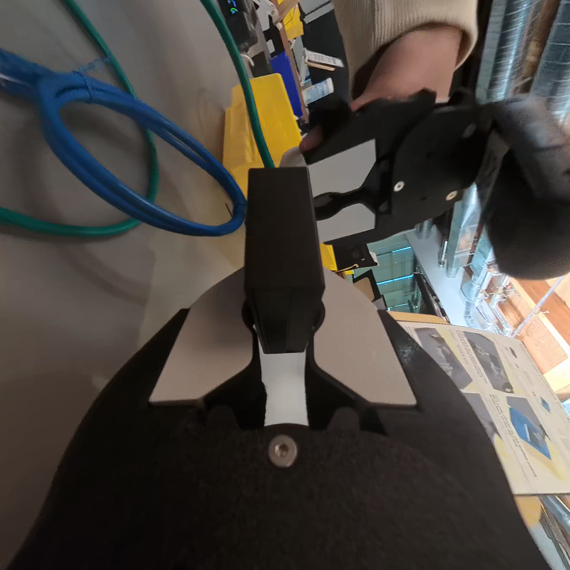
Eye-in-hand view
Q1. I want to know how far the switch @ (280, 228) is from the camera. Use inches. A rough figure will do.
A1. About 3 in from the camera.

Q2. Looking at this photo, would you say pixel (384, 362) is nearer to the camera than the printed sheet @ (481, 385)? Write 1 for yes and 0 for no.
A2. 1

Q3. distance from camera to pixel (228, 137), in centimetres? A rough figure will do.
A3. The camera is 33 cm from pixel (228, 137).

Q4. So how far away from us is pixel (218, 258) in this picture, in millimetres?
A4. Depth: 265 mm.

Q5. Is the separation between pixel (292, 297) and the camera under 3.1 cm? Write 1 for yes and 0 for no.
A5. 0

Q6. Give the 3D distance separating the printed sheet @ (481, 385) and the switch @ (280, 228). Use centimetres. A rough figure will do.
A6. About 56 cm apart.

